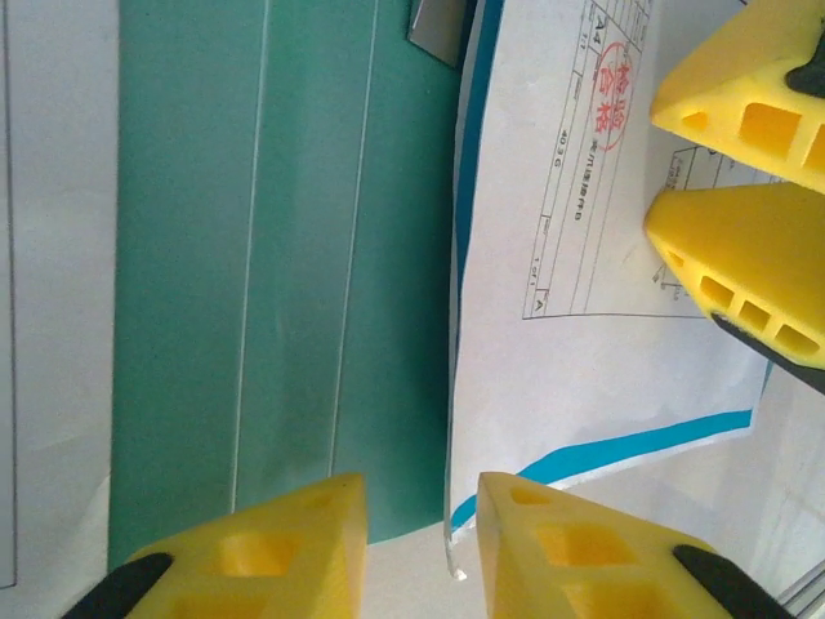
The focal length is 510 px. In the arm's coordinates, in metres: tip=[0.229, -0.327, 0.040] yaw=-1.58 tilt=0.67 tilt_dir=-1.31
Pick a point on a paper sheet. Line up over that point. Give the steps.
Paper sheet: at (591, 368)
Spot straight below the gripper: (364, 451)
Offset right in the picture ≈ 0.078 m
Offset up in the picture ≈ 0.000 m
Picture right, in the arm's axes = (cos(yaw), sin(yaw)) = (cos(-1.58), sin(-1.58)) = (-0.009, -1.000)
Picture up, in the arm's axes = (-sin(yaw), cos(yaw)) = (1.000, -0.009)
Move = offset right × picture right + offset up × picture up = 0.078 × (-0.009, -1.000) + 0.000 × (1.000, -0.009) = (-0.001, -0.078) m
Target = tip + move = (0.229, -0.327) + (-0.001, -0.078) = (0.228, -0.405) m
Distance to move = √((-0.001)² + (-0.078)²) = 0.078 m
Lined up before moving (within 0.02 m)? 0.078 ≥ 0.02, so no
